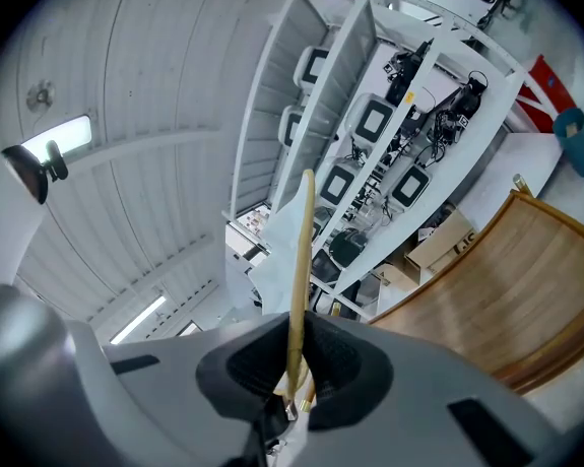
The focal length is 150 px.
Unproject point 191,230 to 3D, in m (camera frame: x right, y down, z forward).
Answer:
(-1.759, -0.055, 2.455)

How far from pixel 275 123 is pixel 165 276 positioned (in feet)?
9.18

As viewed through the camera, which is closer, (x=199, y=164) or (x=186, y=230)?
(x=199, y=164)

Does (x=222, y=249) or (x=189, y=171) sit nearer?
(x=189, y=171)

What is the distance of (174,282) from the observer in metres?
2.70

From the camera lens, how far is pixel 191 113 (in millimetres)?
1324

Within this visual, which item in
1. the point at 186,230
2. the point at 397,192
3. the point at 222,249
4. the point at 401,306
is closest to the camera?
the point at 401,306

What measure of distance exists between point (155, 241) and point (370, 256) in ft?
8.93

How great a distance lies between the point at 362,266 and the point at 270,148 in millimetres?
1316

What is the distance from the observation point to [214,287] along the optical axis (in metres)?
4.01

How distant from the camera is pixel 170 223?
77.85 inches

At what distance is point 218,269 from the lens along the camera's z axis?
3.80 metres

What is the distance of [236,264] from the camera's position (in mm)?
4809

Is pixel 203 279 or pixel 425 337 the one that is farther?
pixel 203 279

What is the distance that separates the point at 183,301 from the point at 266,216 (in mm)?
3750

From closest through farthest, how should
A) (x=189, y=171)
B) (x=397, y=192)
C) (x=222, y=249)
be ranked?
(x=397, y=192) → (x=189, y=171) → (x=222, y=249)

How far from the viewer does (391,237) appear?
0.92 meters

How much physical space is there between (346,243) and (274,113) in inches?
49.07

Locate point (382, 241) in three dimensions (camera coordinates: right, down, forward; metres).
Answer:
(0.655, 0.052, 1.016)

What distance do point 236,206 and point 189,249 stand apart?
1.82 metres

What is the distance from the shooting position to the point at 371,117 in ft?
2.33

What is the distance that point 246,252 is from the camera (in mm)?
5500

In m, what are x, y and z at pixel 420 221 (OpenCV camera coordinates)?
(0.686, -0.068, 0.673)
